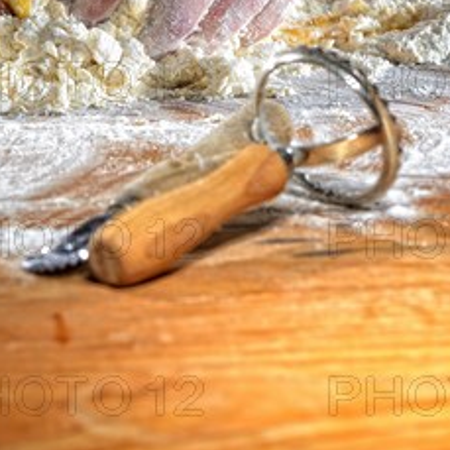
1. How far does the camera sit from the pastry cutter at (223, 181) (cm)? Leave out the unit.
95.6
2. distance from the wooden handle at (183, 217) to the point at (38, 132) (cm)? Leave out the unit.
20.3
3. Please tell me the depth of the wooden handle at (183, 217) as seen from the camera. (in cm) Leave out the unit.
93.5
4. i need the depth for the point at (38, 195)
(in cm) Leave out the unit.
103.2
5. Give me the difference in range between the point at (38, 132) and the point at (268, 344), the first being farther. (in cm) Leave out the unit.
23.8
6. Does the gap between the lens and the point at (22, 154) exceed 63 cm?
yes
